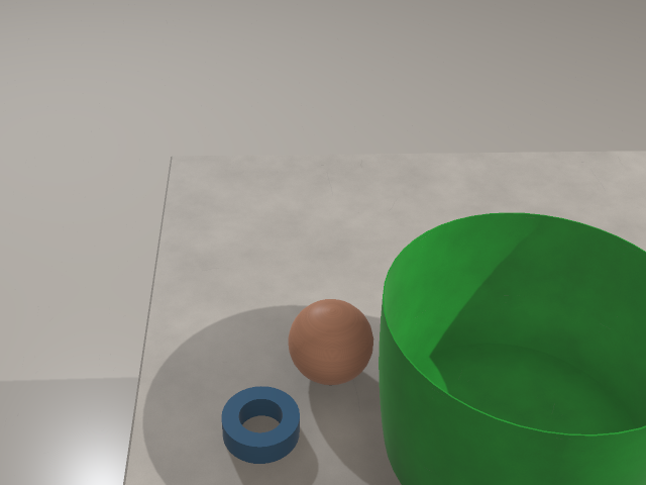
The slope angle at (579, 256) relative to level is 89°.
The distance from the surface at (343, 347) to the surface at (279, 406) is 6.5 cm.
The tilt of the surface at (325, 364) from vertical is 14°.
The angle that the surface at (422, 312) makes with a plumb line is 5°.
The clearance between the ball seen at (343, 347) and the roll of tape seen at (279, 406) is 2.1 cm.
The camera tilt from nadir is 52°.
